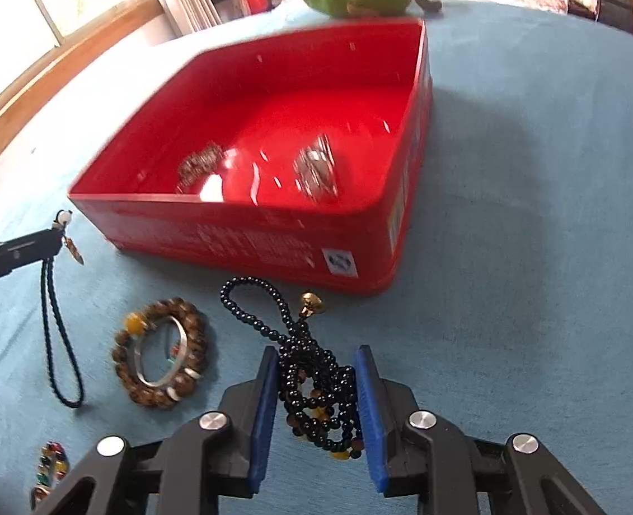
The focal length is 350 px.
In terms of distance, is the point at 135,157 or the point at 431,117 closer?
the point at 431,117

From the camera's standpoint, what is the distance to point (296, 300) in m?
0.195

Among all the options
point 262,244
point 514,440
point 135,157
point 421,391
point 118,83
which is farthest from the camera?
point 118,83

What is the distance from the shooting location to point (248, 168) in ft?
0.902

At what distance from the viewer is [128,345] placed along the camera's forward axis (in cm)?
20.1

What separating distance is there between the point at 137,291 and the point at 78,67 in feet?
5.453

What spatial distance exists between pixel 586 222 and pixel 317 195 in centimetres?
18.2

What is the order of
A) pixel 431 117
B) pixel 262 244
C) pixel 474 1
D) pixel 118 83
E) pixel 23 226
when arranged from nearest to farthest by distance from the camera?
1. pixel 262 244
2. pixel 431 117
3. pixel 23 226
4. pixel 474 1
5. pixel 118 83

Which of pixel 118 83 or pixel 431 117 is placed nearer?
pixel 431 117

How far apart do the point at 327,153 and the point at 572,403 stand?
22.3 cm

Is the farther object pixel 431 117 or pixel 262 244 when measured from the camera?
pixel 431 117

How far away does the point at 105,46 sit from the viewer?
1265 millimetres

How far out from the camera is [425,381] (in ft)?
0.500

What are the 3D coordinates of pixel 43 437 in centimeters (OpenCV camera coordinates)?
(-21.6, 14.0, 17.8)

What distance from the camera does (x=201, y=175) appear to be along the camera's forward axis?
0.942 feet

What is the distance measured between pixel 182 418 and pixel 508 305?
0.191m

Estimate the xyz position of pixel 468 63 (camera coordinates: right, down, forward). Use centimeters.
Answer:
(16.2, -20.9, 30.1)

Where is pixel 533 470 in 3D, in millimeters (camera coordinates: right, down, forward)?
(47, 45, 52)

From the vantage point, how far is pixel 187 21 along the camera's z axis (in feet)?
5.112

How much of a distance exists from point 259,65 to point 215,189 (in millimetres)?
161

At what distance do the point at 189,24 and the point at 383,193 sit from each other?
211.4 cm

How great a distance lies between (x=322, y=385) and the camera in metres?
0.108

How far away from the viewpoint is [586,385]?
0.125 meters
